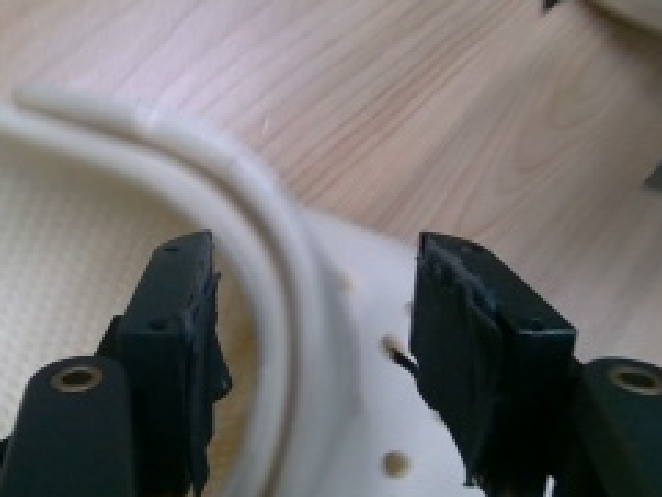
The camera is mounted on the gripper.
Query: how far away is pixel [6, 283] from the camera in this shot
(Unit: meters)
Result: Roughly 0.162m.
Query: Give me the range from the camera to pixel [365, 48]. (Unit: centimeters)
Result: Roughly 23.4cm.
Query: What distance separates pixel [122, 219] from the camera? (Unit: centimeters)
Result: Roughly 17.4cm.
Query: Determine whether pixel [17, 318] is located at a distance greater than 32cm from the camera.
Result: No.
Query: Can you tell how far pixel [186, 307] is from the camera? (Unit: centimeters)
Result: Roughly 7.8cm.
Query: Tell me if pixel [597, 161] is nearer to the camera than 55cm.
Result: Yes.
